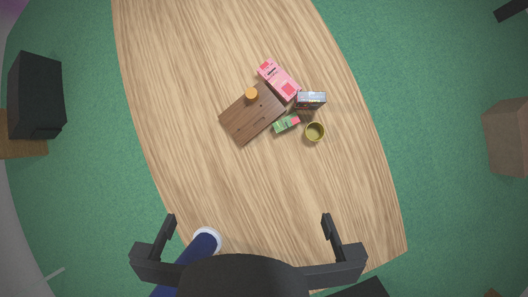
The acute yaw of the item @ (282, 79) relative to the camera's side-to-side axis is 47°.
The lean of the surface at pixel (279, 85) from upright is 90°.
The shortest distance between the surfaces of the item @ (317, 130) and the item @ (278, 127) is 1.8 centimetres.
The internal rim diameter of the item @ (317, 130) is 4.4 centimetres.
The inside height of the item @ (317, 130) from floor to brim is 4.5 centimetres.
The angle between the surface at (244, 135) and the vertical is 90°.
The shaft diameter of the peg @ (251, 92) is 2.8 centimetres.
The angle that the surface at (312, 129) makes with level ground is 0°.
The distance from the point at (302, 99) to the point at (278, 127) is 10.8 centimetres.
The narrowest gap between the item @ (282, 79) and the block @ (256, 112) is 0.7 centimetres.
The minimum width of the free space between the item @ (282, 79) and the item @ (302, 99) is 0.6 centimetres.
